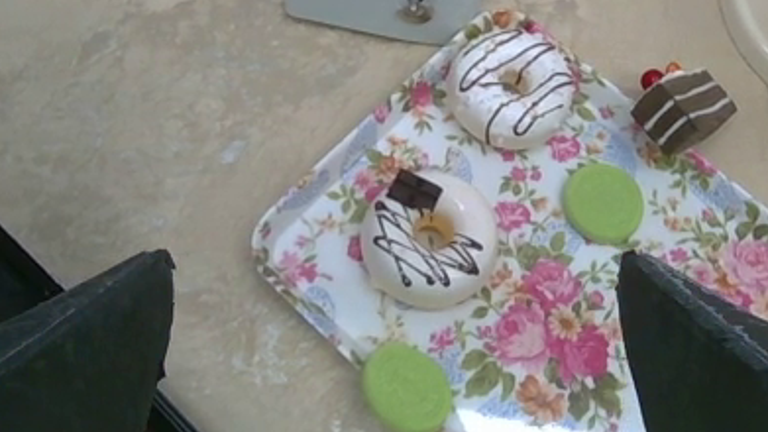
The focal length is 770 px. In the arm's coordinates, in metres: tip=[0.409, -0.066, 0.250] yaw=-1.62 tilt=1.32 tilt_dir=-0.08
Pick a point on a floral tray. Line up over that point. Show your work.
Floral tray: pixel (547, 427)
Spot straight below the gripper: (336, 426)
Offset right in the picture ≈ 0.099 m
Offset up in the picture ≈ 0.001 m
Picture right, in the arm's axes = (cos(yaw), sin(yaw)) = (cos(-1.62), sin(-1.62)) = (-0.049, -0.999)
Picture up, in the arm's axes = (-sin(yaw), cos(yaw)) = (0.999, -0.049)
Move = offset right * picture right + offset up * picture up = 0.099 * (-0.049, -0.999) + 0.001 * (0.999, -0.049) = (-0.004, -0.099) m
Goal = tip + move = (0.409, -0.066) + (-0.004, -0.099) = (0.405, -0.165) m
Length of the move = sqrt((-0.004)^2 + (-0.099)^2) = 0.099 m
Lined up before moving (within 0.02 m)? 0.099 >= 0.02, so no
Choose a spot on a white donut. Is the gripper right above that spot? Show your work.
White donut: pixel (511, 83)
Spot straight below the gripper: (336, 426)
Offset right in the picture ≈ 0.081 m
Offset up in the picture ≈ 0.169 m
Picture right, in the arm's axes = (cos(yaw), sin(yaw)) = (cos(-1.62), sin(-1.62)) = (-0.049, -0.999)
Picture up, in the arm's axes = (-sin(yaw), cos(yaw)) = (0.999, -0.049)
Move = offset right * picture right + offset up * picture up = 0.081 * (-0.049, -0.999) + 0.169 * (0.999, -0.049) = (0.165, -0.089) m
Goal = tip + move = (0.409, -0.066) + (0.165, -0.089) = (0.574, -0.155) m
Length of the move = sqrt(0.165^2 + (-0.089)^2) = 0.187 m
Lined up (within 0.02 m)? 0.187 >= 0.02, so no
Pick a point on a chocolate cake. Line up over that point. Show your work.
Chocolate cake: pixel (682, 108)
Spot straight below the gripper: (336, 426)
Offset right in the picture ≈ 0.169 m
Offset up in the picture ≈ 0.153 m
Picture right, in the arm's axes = (cos(yaw), sin(yaw)) = (cos(-1.62), sin(-1.62)) = (-0.049, -0.999)
Picture up, in the arm's axes = (-sin(yaw), cos(yaw)) = (0.999, -0.049)
Move = offset right * picture right + offset up * picture up = 0.169 * (-0.049, -0.999) + 0.153 * (0.999, -0.049) = (0.145, -0.176) m
Goal = tip + move = (0.409, -0.066) + (0.145, -0.176) = (0.554, -0.242) m
Length of the move = sqrt(0.145^2 + (-0.176)^2) = 0.228 m
Lined up before moving (within 0.02 m)? 0.228 >= 0.02, so no
